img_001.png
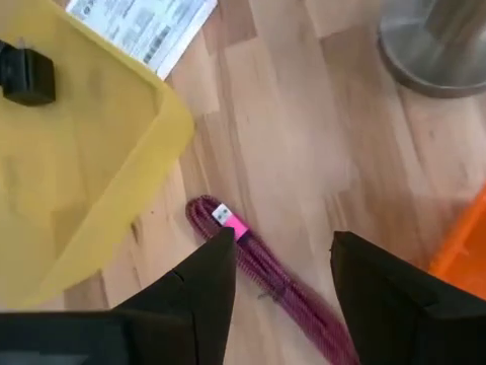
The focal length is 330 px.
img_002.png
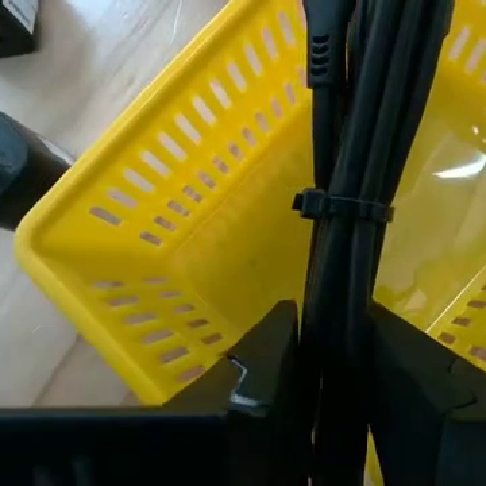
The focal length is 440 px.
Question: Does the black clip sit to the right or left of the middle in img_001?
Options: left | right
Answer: left

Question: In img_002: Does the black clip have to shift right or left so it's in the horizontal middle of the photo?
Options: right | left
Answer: left

